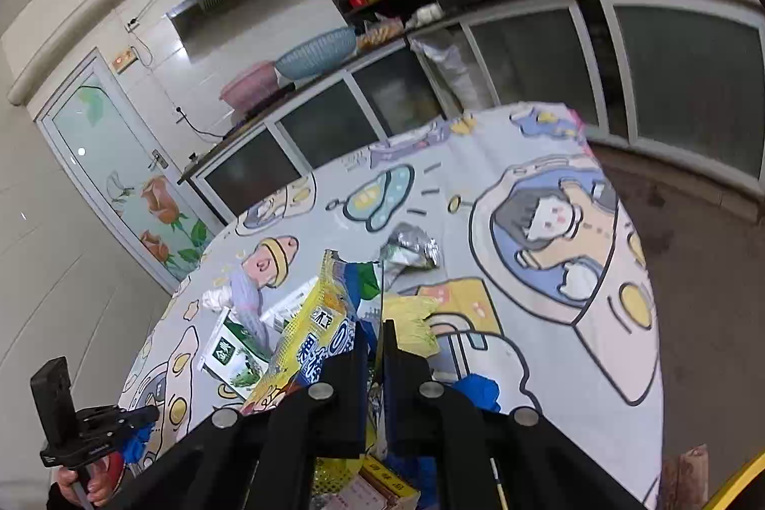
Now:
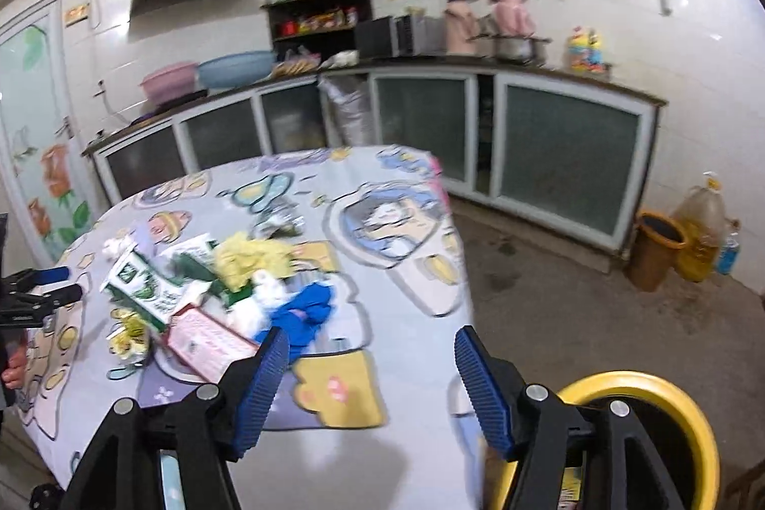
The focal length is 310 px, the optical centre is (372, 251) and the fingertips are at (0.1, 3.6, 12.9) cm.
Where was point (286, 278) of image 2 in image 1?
[429, 357]
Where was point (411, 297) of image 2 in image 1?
[605, 372]
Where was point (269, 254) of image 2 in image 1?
[401, 321]
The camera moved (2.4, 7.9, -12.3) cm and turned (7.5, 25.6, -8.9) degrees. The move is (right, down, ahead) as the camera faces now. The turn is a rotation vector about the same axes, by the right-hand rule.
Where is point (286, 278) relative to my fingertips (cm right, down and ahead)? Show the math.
Same point in image 1: (429, 357)
Lens distortion: small
Corrected for the turn = (429, 357) rotated by (-7.5, -25.6, 8.9) degrees = (265, 406)
Shift in y = 406 - 278 = 128 px
Pixels from centre = 406 - 251 = 155 px
Depth = (focal length * move down - pixels from centre * move ahead) / shift = (310 * 7.9 - 155 * (-12.3)) / 128 = (2449 - (-1906.5)) / 128 = 4355.5 / 128 = 34.0 cm
Right of the camera ≈ -9.8 cm
Down from the camera ≈ 3.1 cm
Offset = (right, down, depth) - fingertips = (-9.8, 3.1, 34.0) - (0.1, 3.6, 12.9) = (-9.9, -0.5, 21.1) cm
Between the fingers? no
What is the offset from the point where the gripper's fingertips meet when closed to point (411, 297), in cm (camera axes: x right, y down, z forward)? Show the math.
Same point in image 1: (605, 372)
Lens distortion: too large to triangulate
Depth ≈ 31.3 cm
Right of the camera = (x - centre x) * depth / focal length = (411 - 372) * 31.3 / 310 = 3.9 cm
Down from the camera = (y - centre y) * depth / focal length = (297 - 251) * 31.3 / 310 = 4.6 cm
Offset = (right, down, depth) - fingertips = (3.9, 4.6, 31.3) - (0.1, 3.6, 12.9) = (3.8, 1.0, 18.4) cm
Between the fingers? no
